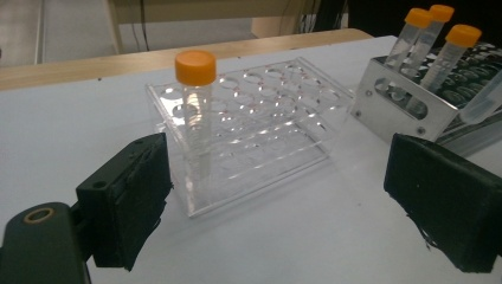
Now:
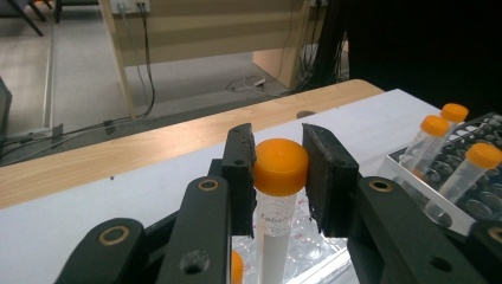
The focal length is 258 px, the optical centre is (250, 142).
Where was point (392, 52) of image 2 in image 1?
[392, 19]
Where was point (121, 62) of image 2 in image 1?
[115, 18]
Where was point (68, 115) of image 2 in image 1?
hidden
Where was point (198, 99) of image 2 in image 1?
hidden
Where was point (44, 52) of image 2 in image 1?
[34, 11]
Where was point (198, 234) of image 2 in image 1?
on the gripper
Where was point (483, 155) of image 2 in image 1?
[464, 33]
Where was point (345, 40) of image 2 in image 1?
[345, 11]
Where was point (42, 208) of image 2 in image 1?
[28, 97]
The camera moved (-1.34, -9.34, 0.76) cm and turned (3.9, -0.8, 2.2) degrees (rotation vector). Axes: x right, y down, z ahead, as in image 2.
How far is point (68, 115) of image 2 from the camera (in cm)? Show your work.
Match in image 1: hidden, so can't triangulate
Depth ≈ 154.4 cm
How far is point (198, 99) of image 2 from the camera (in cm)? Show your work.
Match in image 1: hidden, so can't triangulate
Depth ≈ 179.9 cm
